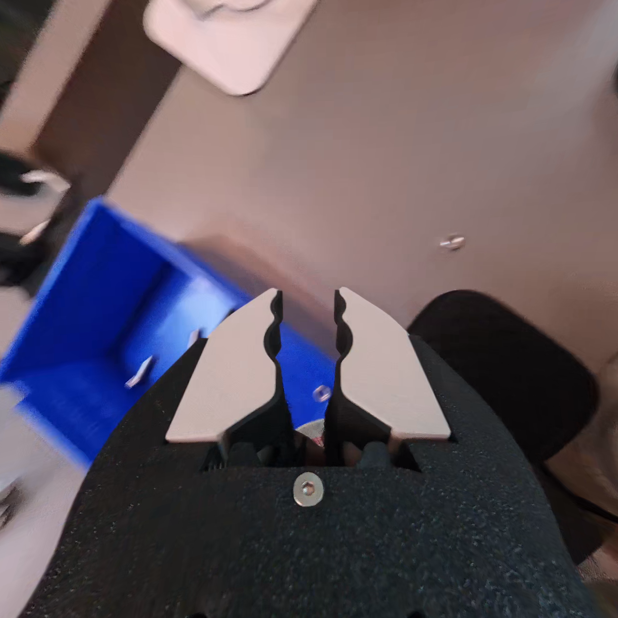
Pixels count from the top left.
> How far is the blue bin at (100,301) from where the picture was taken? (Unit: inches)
11.3 in or so.
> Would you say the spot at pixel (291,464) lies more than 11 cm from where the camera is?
yes
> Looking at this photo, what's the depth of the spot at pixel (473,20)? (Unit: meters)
Its depth is about 0.262 m.
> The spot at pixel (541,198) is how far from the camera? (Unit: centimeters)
That's 26.0 cm.
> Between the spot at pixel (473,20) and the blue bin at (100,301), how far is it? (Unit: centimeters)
It comes to 48.7 cm.
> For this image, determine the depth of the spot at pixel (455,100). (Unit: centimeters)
I'd say 26.8 cm.
